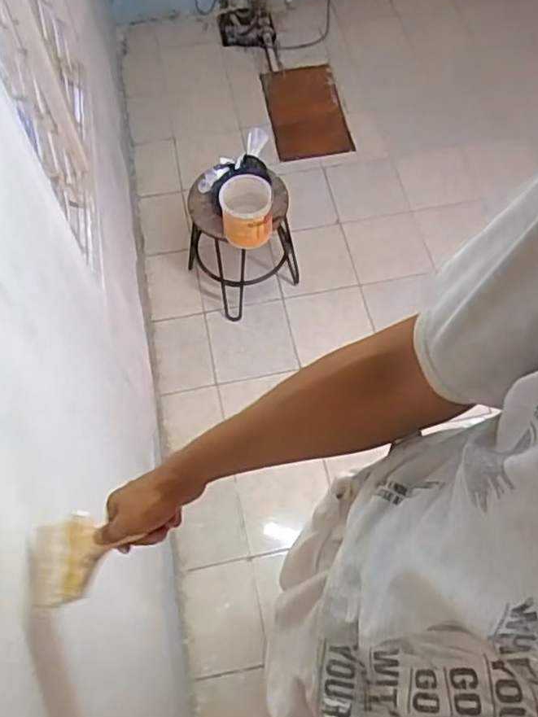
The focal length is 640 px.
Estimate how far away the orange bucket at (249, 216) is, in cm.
188.9
